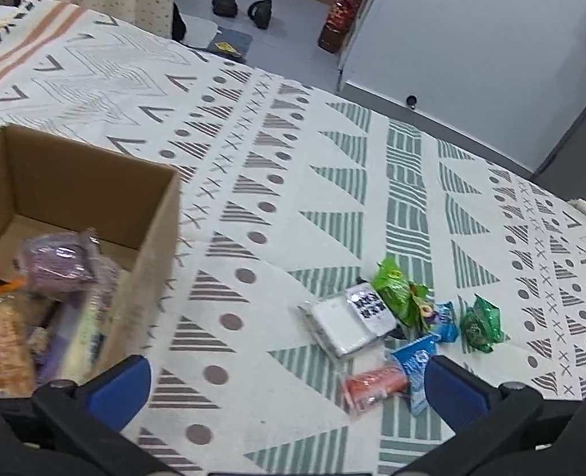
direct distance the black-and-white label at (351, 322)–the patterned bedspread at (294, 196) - 16.2 centimetres
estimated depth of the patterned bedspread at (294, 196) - 44.4 centimetres
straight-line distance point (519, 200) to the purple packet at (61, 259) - 61.9 centimetres
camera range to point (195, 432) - 25.6 centimetres
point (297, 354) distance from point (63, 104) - 39.9 centimetres
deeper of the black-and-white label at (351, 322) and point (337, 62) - point (337, 62)
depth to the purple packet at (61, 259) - 23.2 centimetres
